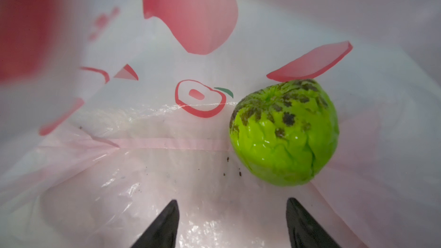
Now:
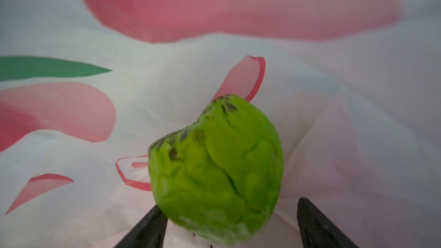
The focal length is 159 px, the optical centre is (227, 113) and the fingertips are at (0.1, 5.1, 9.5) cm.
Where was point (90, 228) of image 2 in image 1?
[134, 125]
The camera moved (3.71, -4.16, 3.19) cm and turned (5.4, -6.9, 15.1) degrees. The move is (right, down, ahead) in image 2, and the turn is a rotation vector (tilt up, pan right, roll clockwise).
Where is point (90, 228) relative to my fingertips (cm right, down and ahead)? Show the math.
Same point in image 1: (134, 125)
Lens distortion: small, but non-square pixels can throw off triangulation
Depth ≈ 15.0 cm
Right of the camera ≈ -13.0 cm
Down from the camera ≈ 10.2 cm
From the fingertips = (right, down, depth) − fingertips = (-13.0, 10.2, 15.0) − (0.1, 5.1, 9.5) = (-13.1, 5.1, 5.5) cm
If I closed now, would that point be between the fingertips? no
